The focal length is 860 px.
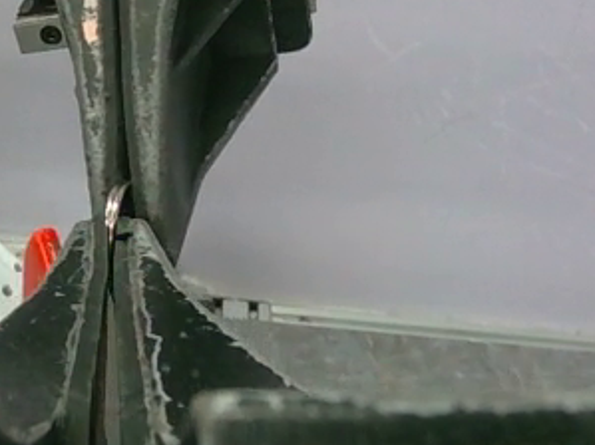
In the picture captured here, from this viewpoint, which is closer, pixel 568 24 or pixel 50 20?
pixel 50 20

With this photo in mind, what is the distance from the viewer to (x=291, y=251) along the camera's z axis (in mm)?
765

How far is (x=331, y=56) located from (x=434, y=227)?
0.178 meters

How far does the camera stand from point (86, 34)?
0.156m

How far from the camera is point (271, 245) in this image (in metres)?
0.761

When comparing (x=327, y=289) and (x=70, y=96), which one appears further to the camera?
(x=327, y=289)

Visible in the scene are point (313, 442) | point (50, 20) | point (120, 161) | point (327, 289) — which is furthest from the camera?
point (327, 289)

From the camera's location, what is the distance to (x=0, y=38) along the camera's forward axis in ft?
2.115

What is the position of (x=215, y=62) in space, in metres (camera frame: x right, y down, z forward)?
(-0.019, -0.037, 0.196)

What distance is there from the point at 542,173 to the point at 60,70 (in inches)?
15.55

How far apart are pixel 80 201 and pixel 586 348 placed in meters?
0.419

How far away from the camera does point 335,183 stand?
2.404 feet

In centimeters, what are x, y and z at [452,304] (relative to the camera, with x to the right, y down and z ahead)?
(12.9, 7.0, 80.2)

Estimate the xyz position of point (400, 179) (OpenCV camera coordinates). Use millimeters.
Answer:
(80, -37, 735)

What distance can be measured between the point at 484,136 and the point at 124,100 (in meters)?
0.591

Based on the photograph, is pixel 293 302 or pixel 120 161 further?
pixel 293 302

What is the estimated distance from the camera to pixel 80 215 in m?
0.737

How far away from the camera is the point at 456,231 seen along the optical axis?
0.764 metres

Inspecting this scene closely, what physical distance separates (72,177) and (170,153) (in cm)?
58.6

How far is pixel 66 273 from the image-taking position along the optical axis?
112 mm

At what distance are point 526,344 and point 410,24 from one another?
266 mm

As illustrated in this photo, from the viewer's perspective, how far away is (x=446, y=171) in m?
0.733

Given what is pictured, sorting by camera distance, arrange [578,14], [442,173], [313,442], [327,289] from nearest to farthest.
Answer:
[313,442] < [578,14] < [442,173] < [327,289]
